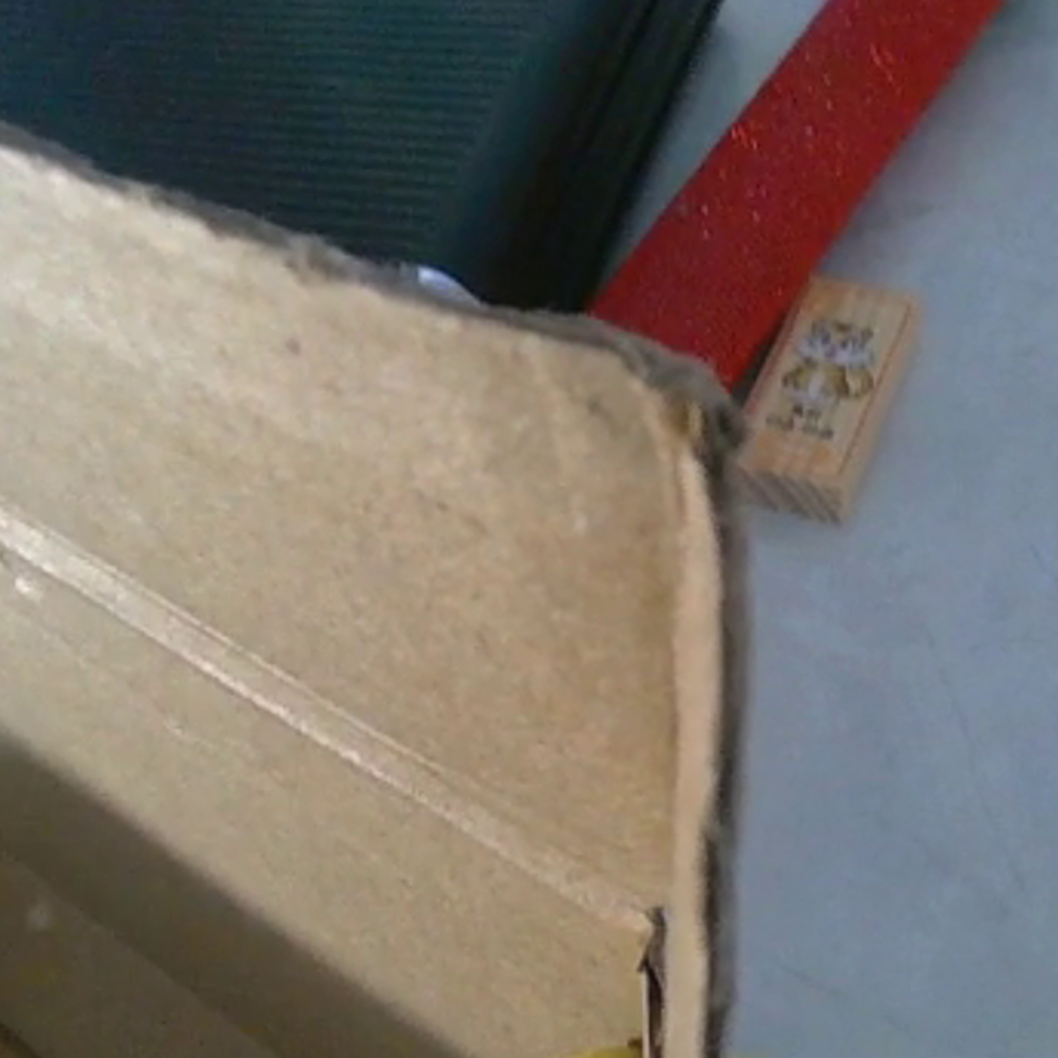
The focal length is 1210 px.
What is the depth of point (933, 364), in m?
0.298
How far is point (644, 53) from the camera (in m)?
0.307
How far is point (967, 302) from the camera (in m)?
0.305
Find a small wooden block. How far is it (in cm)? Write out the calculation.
Position in the image: (828, 395)
Endpoints: (760, 369), (883, 417)
Size in pixels = sqrt((883 - 760)^2 + (417 - 369)^2) = 132 px
True size ≈ 3.1 cm
Depth = focal length * true size / size in pixels = 1210 * 3.1 / 132 = 28.4 cm
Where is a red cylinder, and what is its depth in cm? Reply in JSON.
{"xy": [859, 112], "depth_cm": 29.8}
